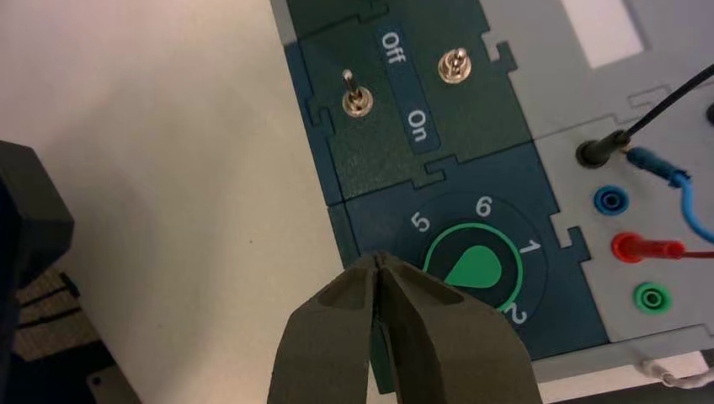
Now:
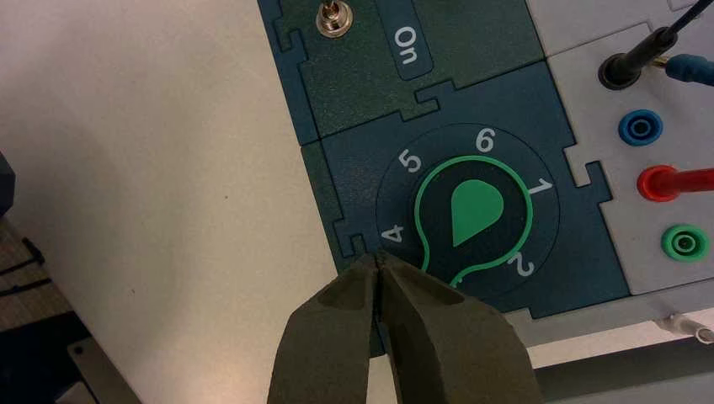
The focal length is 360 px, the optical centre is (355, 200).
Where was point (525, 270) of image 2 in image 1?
[519, 318]
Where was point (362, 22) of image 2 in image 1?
[381, 104]
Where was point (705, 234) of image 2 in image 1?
[668, 292]
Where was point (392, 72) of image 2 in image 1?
[406, 147]
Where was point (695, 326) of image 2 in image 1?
[661, 371]
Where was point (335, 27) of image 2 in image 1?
[358, 108]
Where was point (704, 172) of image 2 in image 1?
[657, 243]
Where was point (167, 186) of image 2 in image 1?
[197, 229]
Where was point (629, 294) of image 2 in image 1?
[608, 341]
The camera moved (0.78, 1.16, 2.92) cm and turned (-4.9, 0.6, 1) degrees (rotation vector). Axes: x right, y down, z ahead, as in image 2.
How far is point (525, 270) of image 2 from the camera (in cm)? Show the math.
Match in image 1: (519, 318)
Lens distortion: small
Without the rotation = (519, 318) rotated by (4.9, -0.6, -1) degrees = (512, 282)
Parallax in x = 512 − 525 = -13 px
Pixels from centre = 512 − 355 = 157 px
Depth = (focal length × move right − pixels from centre × move ahead) / parallax = (360 × 0.78 − 157 × 2.92) / (-13) = (280.8 − 458.44) / (-13) = -177.64 / (-13) = 13.7 cm
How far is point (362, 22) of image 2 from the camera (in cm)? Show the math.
Match in image 1: (381, 104)
Lens distortion: small
Without the rotation = (381, 104) rotated by (4.9, -0.6, -1) degrees = (376, 70)
Parallax in y = 70 − 22 = 48 px
Pixels from centre = 70 − 200 = -130 px
Depth = (focal length × move down − pixels from centre × move ahead) / parallax = (360 × 1.16 − (-130) × 2.92) / 48 = (417.6 − (-379.6)) / 48 = 797.2 / 48 = 16.6 cm
